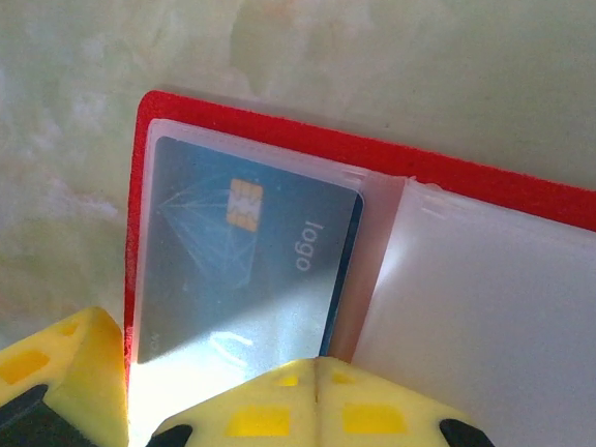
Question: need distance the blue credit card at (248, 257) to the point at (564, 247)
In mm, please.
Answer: My estimate is 62 millimeters.

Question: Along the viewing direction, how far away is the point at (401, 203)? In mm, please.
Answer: It's about 78 millimeters away.

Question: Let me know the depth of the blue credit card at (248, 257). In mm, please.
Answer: Estimated at 91 millimeters.

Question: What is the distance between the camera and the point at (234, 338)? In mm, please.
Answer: Around 99 millimeters.

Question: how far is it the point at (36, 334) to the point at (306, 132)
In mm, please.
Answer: About 89 millimeters, straight-line.

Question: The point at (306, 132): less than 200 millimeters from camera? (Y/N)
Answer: Y

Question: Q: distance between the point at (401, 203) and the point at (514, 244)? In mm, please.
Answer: ~21 millimeters

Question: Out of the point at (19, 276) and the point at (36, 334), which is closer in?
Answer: That would be the point at (36, 334).

